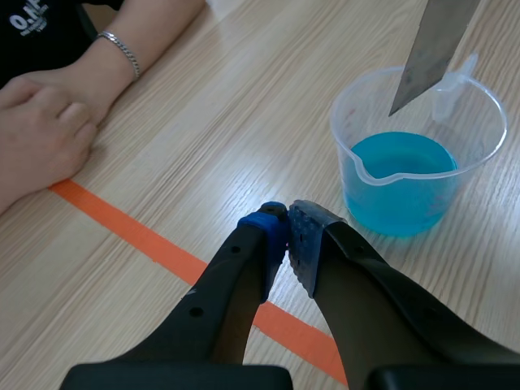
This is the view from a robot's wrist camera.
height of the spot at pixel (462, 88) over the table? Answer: around 8.1 centimetres
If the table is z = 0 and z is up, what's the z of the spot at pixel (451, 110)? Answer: around 6.3 centimetres
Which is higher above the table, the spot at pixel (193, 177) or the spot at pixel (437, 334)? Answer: the spot at pixel (437, 334)
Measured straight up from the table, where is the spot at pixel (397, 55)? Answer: around 0.0 centimetres
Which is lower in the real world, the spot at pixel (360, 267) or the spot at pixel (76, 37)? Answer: the spot at pixel (76, 37)
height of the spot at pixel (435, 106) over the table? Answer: around 6.0 centimetres
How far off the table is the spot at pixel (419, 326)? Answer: around 15.3 centimetres
